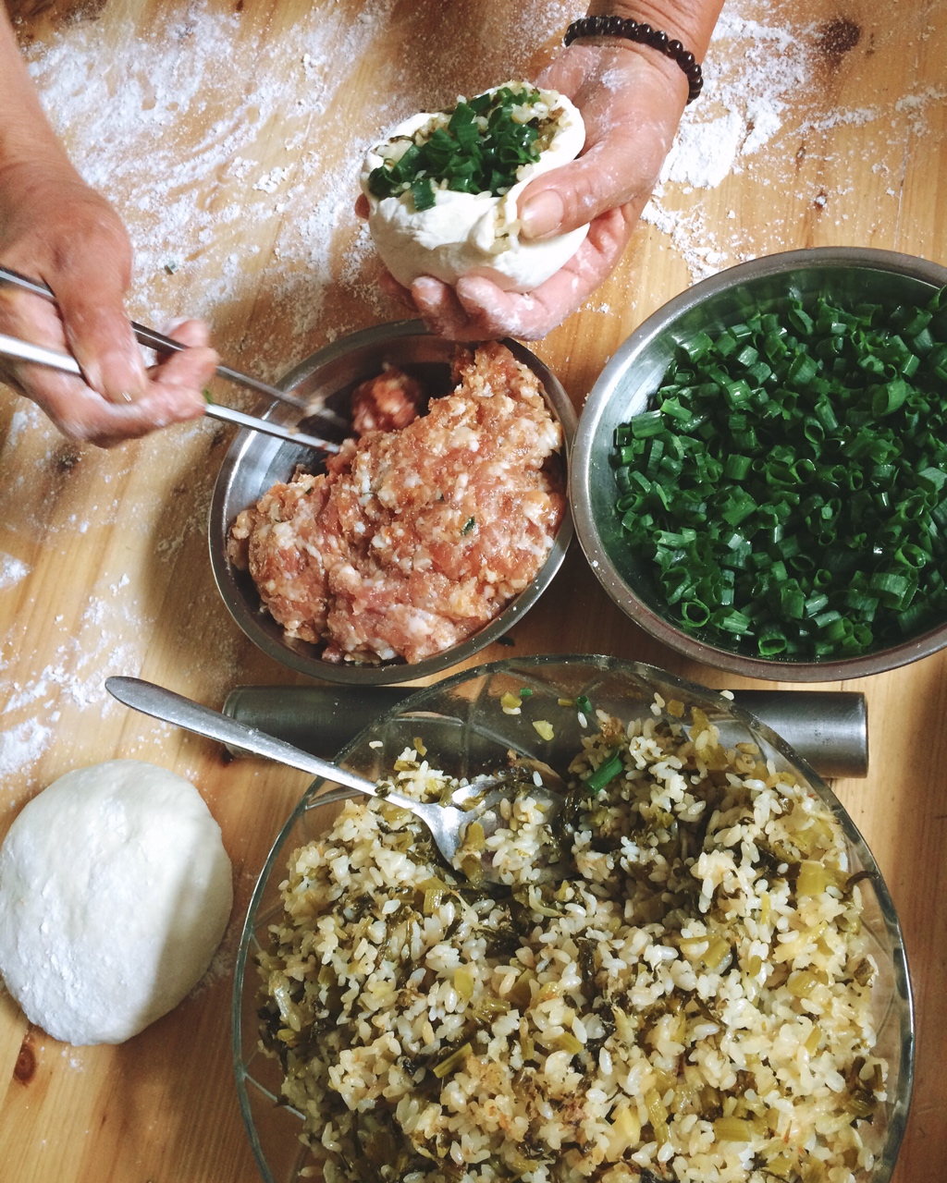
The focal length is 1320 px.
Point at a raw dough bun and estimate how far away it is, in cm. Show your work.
Location: (473, 220)
Endpoints: (375, 249), (579, 152)
Apparent size = sqrt((579 - 375)**2 + (249 - 152)**2) = 226 px
Real size ~ 9.3 cm
Depth = focal length * real size / apparent size = 1320 * 9.3 / 226 = 54.3 cm
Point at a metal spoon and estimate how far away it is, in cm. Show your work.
Location: (279, 751)
Endpoints: (105, 688), (549, 819)
Apparent size = sqrt((549 - 105)**2 + (819 - 688)**2) = 463 px
Real size ~ 18.5 cm
Depth = focal length * real size / apparent size = 1320 * 18.5 / 463 = 52.7 cm
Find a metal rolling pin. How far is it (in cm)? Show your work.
Location: (362, 705)
Endpoints: (224, 710), (863, 729)
Apparent size = sqrt((863 - 224)**2 + (729 - 710)**2) = 639 px
Real size ~ 28.0 cm
Depth = focal length * real size / apparent size = 1320 * 28.0 / 639 = 57.8 cm
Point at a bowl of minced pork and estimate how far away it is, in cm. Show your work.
Location: (398, 506)
Endpoints: (252, 640), (544, 367)
Apparent size = sqrt((544 - 252)**2 + (640 - 367)**2) = 400 px
Real size ~ 17.4 cm
Depth = focal length * real size / apparent size = 1320 * 17.4 / 400 = 57.4 cm
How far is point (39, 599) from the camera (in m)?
0.667
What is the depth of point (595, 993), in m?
0.470
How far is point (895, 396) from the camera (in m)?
0.528
